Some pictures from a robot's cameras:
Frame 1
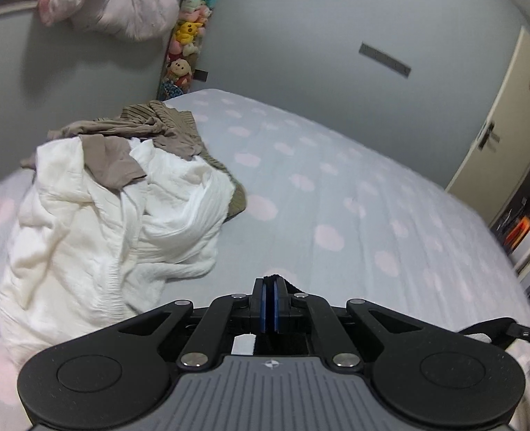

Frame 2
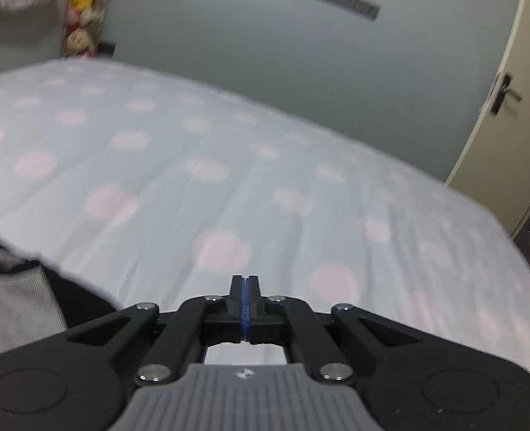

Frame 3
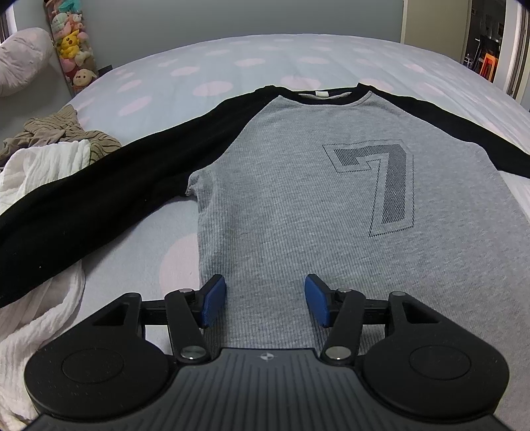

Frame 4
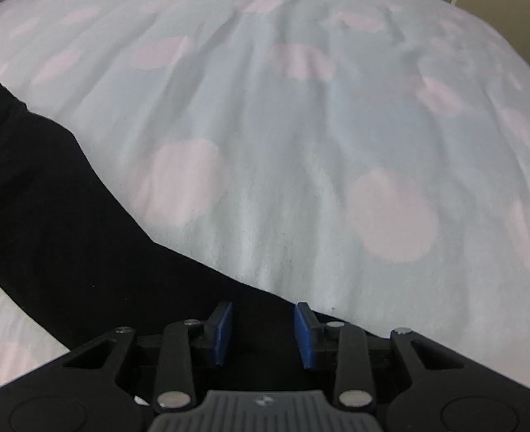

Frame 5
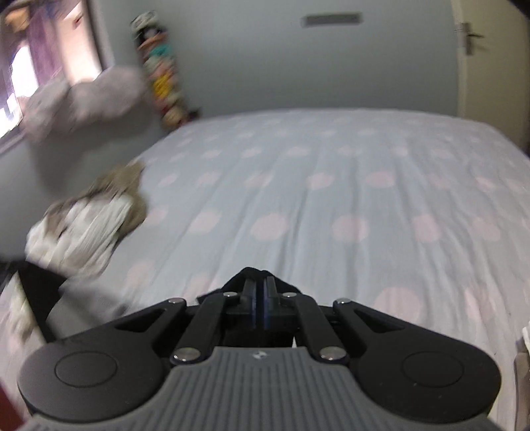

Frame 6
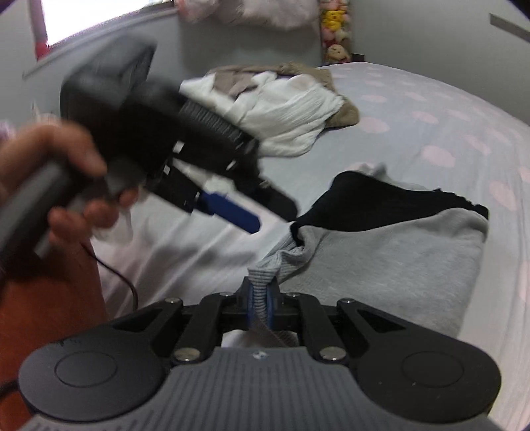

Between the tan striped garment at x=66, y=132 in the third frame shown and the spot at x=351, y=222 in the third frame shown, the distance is 42.8 cm.
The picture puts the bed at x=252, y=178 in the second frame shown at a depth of 49.2 cm.
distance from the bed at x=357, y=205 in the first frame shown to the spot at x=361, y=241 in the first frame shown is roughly 13.9 cm
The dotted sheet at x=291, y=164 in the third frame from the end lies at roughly 20.4 cm from the camera.
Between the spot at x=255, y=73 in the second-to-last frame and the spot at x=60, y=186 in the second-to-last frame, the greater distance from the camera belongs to the spot at x=255, y=73 in the second-to-last frame.
